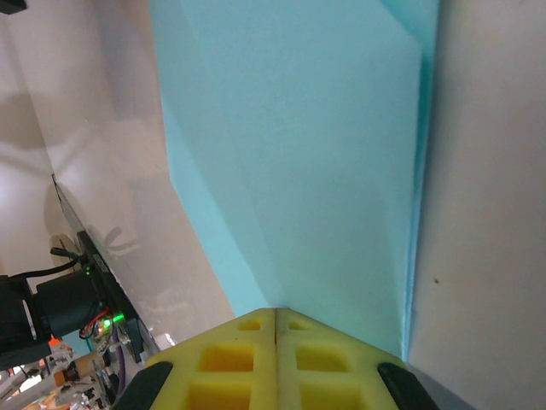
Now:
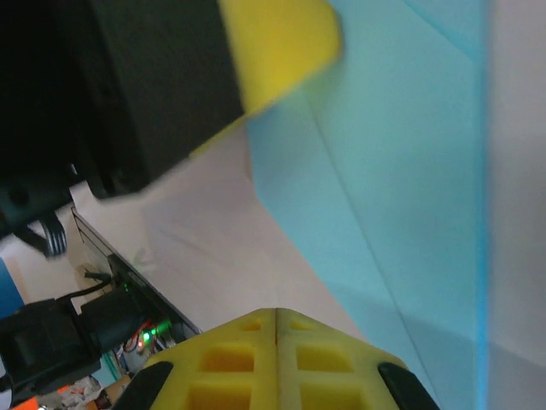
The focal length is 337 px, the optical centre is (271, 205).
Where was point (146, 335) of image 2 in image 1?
[107, 322]
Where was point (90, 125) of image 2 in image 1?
out of view
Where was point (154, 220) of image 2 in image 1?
[109, 209]
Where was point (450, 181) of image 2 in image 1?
[405, 268]
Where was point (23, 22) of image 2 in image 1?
out of view
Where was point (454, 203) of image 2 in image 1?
[408, 301]
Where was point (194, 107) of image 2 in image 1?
out of view
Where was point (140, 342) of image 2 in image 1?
[99, 329]
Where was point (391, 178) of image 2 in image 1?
[329, 239]
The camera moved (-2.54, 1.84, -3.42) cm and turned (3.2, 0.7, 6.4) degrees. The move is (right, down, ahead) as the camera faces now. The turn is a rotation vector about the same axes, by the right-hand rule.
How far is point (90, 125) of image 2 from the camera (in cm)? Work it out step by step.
Match in image 1: out of view, so can't triangulate
Depth ≈ 9.3 cm
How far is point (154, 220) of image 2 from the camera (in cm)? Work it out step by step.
Match in image 1: (109, 209)
Lens distortion: small
With the camera's turn undone = (109, 209) rotated by (-3.2, -0.7, -6.4) degrees = (106, 246)
Parallax in x = 106 − 154 = -48 px
Pixels from centre = 106 − 271 = -165 px
Depth = (focal length × move right − pixels from centre × move ahead) ÷ parallax = (337 × (-2.54) − (-165) × (-3.42)) ÷ (-48) = (-855.98 − 564.3) ÷ (-48) = -1420.28 ÷ (-48) = 29.6 cm
